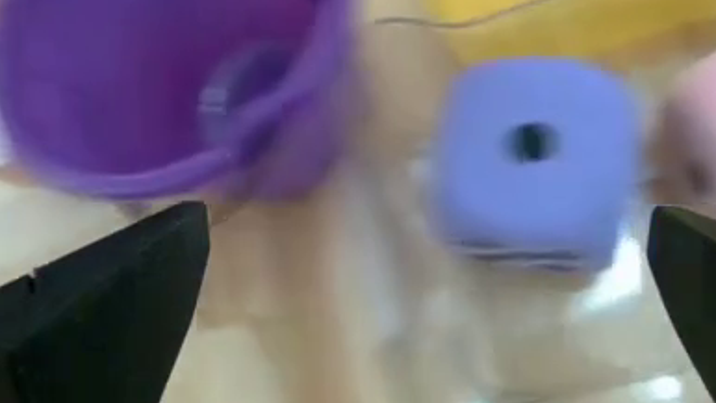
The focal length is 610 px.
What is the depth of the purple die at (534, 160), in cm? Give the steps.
Real span ≈ 7.8 cm
Endpoints: (435, 148), (637, 173)
Span in pixels = √((637 - 435)² + (173 - 148)²) = 204 px
Depth = focal length × real span / span in pixels = 610 × 7.8 / 204 = 23.3 cm
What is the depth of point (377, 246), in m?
0.32
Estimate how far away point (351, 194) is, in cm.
33.8
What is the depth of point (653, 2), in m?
0.29
